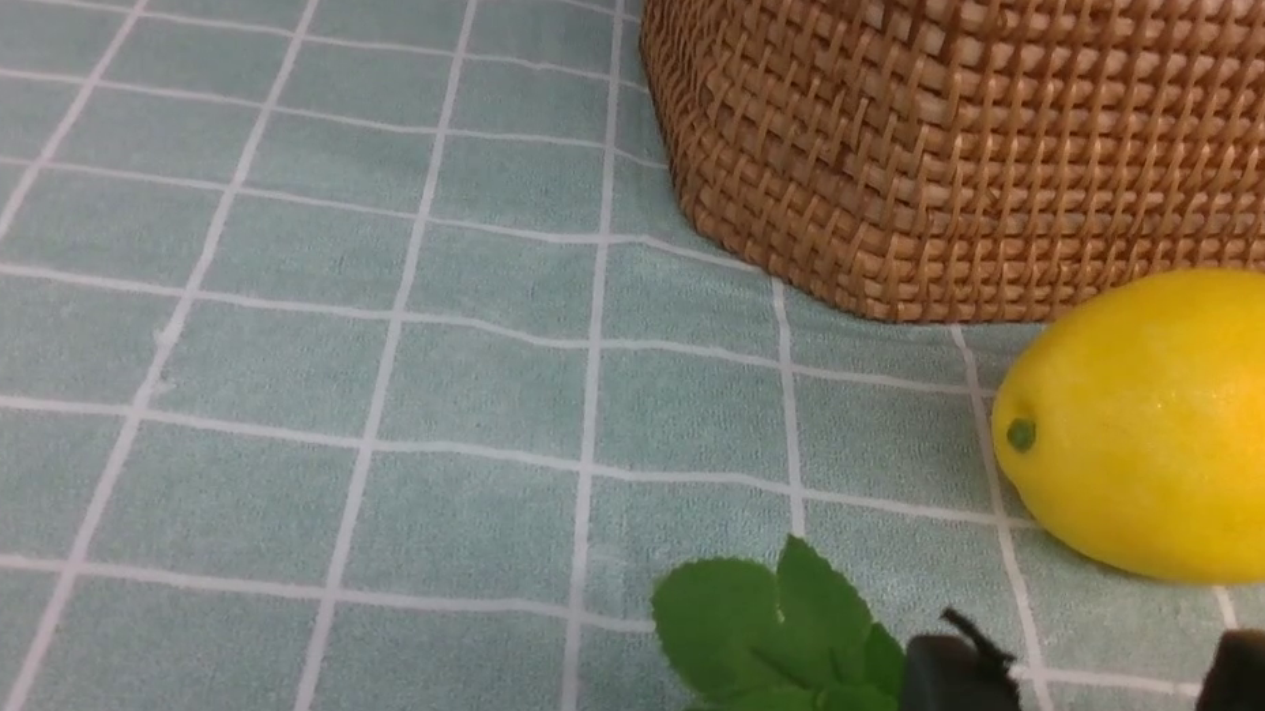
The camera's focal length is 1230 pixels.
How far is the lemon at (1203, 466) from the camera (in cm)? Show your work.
Physical size ≈ 6.3 cm
Edges: (1203, 269), (1203, 583)
Size in pixels = 583 - 269 = 314 px
Depth = focal length × physical size / size in pixels = 1230 × 6.3 / 314 = 24.7 cm
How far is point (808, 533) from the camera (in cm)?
26.7
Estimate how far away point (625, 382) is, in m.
0.290
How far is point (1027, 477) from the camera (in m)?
0.253
